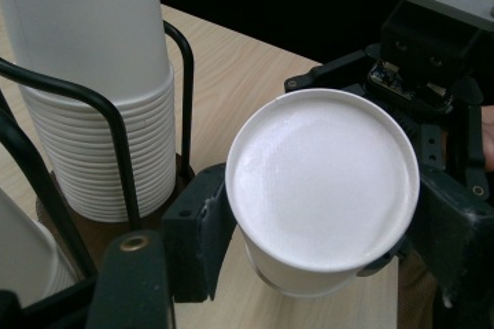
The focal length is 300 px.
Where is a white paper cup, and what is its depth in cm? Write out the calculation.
Location: (323, 170)
Edge pixels: (236, 218), (414, 156)
Size in pixels = √((414 - 236)² + (218 - 156)²) = 188 px
Physical size ≈ 5.1 cm
Distance = focal length × physical size / size in pixels = 300 × 5.1 / 188 = 8.1 cm
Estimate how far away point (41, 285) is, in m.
0.130
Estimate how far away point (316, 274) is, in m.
0.073
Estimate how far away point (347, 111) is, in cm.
8.7
